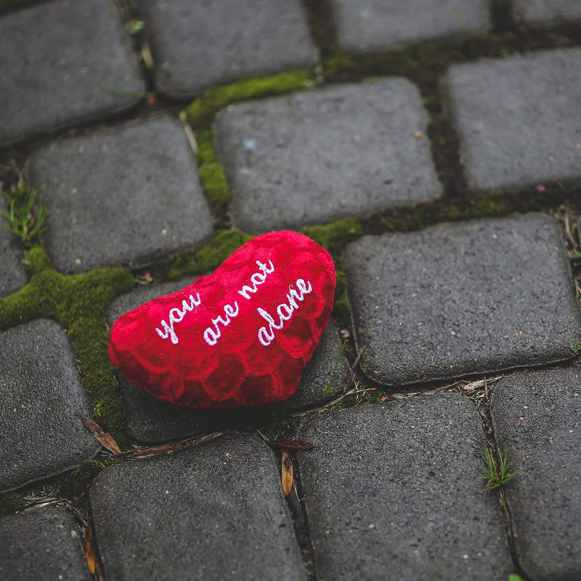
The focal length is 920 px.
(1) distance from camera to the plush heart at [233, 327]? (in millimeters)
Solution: About 415 mm.
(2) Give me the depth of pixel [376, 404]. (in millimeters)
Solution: About 438 mm.
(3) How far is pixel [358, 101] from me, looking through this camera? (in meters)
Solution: About 0.504 m.
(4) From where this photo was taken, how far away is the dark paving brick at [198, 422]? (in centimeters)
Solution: About 43.5 cm.
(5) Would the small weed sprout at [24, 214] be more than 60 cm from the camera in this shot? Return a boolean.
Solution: False
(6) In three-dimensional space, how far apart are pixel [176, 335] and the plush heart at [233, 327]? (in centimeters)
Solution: About 2.5 cm.
